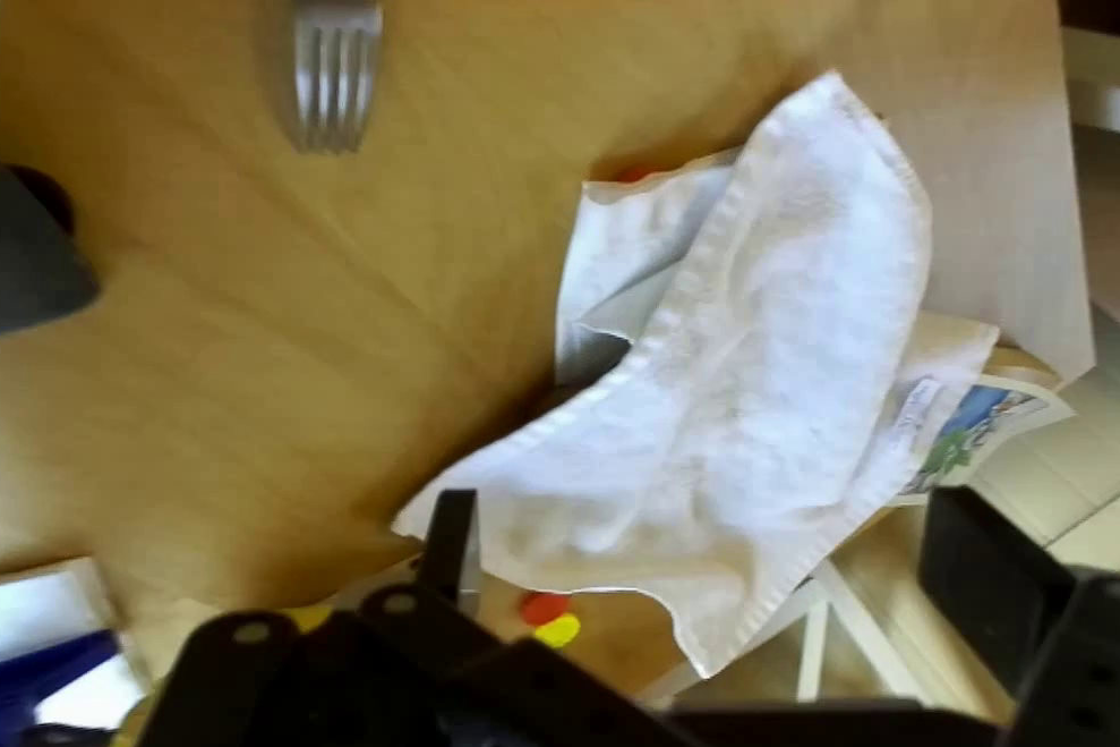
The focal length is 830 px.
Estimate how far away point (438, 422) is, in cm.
41.1
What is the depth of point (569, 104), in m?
0.331
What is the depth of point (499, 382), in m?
0.410
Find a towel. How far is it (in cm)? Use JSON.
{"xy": [677, 491], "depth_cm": 50.3}
